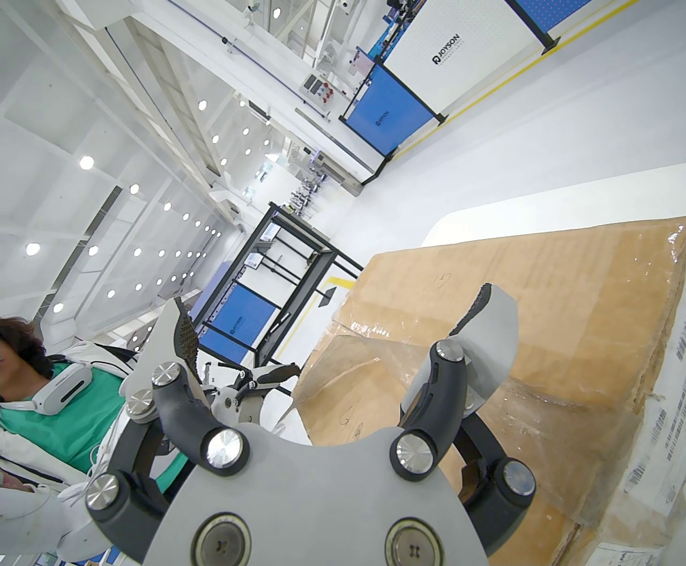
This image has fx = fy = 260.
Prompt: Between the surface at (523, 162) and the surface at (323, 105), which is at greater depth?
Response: the surface at (323, 105)

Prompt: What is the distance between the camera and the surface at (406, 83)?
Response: 3.09 meters

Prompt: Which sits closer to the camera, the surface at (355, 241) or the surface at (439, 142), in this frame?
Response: the surface at (439, 142)

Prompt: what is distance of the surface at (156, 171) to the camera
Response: 4.72 meters

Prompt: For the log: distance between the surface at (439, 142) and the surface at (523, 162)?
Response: 1.64 meters

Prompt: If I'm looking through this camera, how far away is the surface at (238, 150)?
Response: 5.55 meters

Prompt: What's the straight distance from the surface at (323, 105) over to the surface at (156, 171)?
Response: 3.31 meters

